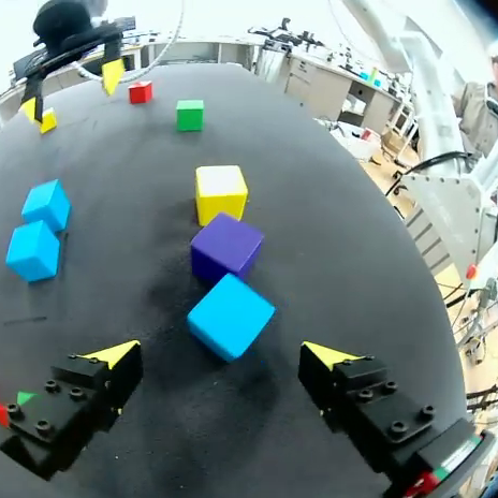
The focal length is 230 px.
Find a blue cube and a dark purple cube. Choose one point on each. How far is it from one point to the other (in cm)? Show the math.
Blue cube: at (232, 316), depth ≈ 10.2 cm
Dark purple cube: at (224, 249), depth ≈ 11.9 cm
Gap in the image plane ≈ 3.2 cm
Depth gap = 11.9 - 10.2 = 1.7 cm
Total distance = sqrt(gap in the image plane^2 + depth gap^2) = sqrt(3.2^2 + 1.7^2) = 3.6 cm
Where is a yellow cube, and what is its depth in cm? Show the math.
Position in the image: (220, 185)
Edges: (197, 196), (247, 194)
Size in the image = sqrt((247 - 197)^2 + (196 - 194)^2) = 50 px
Real size ≈ 3.2 cm
Depth = focal length * real size / size in the image = 230 * 3.2 / 50 = 14.7 cm
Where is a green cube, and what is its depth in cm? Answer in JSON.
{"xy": [189, 110], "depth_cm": 20.7}
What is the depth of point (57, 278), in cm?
13.3
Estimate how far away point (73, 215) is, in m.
0.161
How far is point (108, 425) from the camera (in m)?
0.061
